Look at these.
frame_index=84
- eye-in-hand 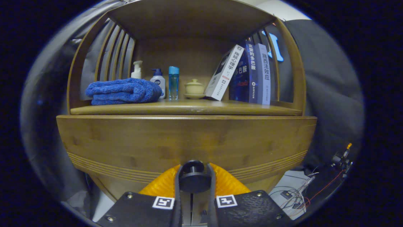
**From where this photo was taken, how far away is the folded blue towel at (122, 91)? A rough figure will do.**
197 millimetres

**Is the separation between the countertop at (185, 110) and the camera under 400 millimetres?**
Yes

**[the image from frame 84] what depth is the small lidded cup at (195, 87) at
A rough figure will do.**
409 millimetres

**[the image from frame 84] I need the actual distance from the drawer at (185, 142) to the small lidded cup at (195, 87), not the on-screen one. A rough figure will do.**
304 millimetres

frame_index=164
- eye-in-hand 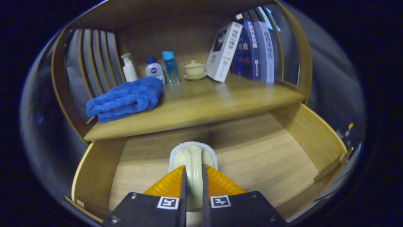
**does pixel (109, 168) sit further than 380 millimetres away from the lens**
No

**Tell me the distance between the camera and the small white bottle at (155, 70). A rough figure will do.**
376 millimetres

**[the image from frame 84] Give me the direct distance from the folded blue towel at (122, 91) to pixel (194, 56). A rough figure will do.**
411 millimetres

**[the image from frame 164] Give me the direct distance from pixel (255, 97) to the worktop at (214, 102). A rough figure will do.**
89 millimetres

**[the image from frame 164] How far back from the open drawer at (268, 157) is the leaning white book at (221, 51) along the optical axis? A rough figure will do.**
92 millimetres

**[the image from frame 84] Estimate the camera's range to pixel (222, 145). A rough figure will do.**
152 millimetres

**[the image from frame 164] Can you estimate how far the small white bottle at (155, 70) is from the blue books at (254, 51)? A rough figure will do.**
341 millimetres

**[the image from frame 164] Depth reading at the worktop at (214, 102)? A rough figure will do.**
227 millimetres

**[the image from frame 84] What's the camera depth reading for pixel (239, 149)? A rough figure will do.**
157 millimetres

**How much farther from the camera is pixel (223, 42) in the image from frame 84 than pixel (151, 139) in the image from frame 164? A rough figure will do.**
192 millimetres

